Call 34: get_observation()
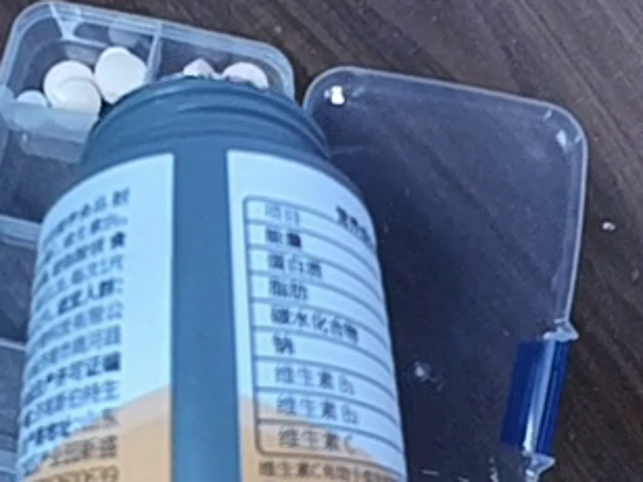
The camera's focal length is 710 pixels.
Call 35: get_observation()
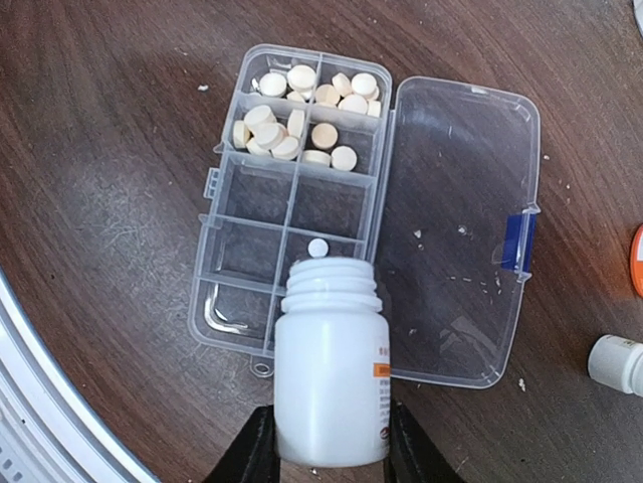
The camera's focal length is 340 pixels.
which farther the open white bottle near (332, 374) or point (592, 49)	point (592, 49)
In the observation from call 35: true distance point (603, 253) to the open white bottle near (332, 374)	0.19 m
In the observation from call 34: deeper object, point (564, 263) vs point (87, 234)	point (564, 263)
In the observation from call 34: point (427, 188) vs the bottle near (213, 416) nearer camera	the bottle near (213, 416)
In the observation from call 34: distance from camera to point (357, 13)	0.18 m
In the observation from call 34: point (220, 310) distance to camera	0.08 m
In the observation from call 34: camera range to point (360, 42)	0.18 m
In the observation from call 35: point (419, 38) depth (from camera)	0.15 m
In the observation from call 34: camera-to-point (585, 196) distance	0.19 m
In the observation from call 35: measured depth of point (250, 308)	0.14 m
